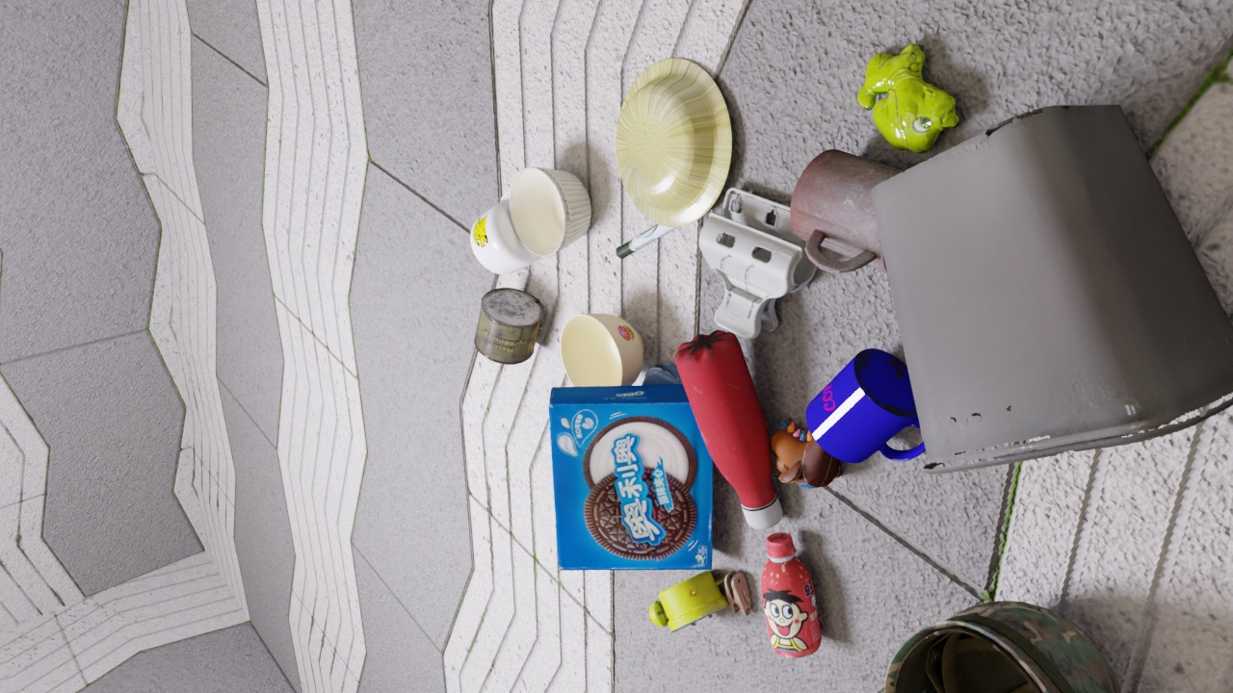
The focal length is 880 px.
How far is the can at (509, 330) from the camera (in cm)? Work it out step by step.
Edges: (509, 288), (509, 364)
Real size ≈ 11.1 cm
Apparent size = 364 - 288 = 76 px
Distance from the camera = focal length × real size / apparent size = 880 × 11.1 / 76 = 128.5 cm
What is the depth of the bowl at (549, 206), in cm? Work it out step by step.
Edges: (544, 168), (544, 256)
Real size ≈ 11.5 cm
Apparent size = 256 - 168 = 88 px
Distance from the camera = focal length × real size / apparent size = 880 × 11.5 / 88 = 115.0 cm
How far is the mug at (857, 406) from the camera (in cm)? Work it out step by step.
Edges: (805, 414), (917, 414)
Real size ≈ 10.9 cm
Apparent size = 917 - 805 = 112 px
Distance from the camera = focal length × real size / apparent size = 880 × 10.9 / 112 = 85.6 cm
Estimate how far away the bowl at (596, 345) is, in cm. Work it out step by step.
Edges: (560, 350), (644, 350)
Real size ≈ 10.7 cm
Apparent size = 644 - 560 = 84 px
Distance from the camera = focal length × real size / apparent size = 880 × 10.7 / 84 = 112.1 cm
